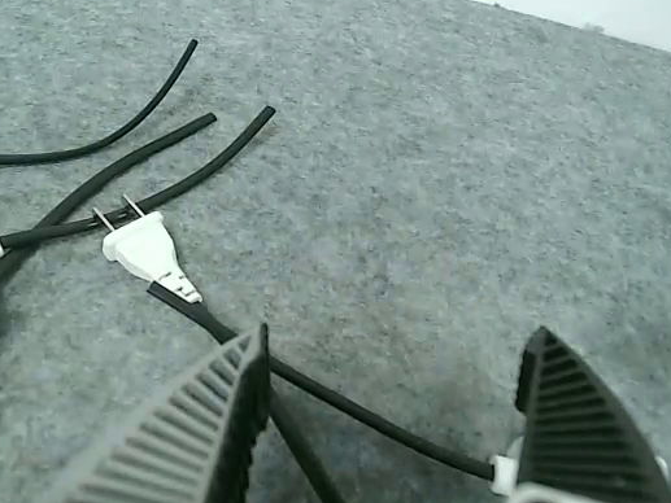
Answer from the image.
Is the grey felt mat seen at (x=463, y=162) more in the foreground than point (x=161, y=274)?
No.
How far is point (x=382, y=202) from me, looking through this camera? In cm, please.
23.0 cm.
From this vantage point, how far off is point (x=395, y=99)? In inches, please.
10.6 in.
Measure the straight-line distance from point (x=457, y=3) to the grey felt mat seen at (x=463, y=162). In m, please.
0.130 m.
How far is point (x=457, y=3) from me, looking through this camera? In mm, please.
333 mm.
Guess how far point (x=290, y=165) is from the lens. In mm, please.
231 mm.
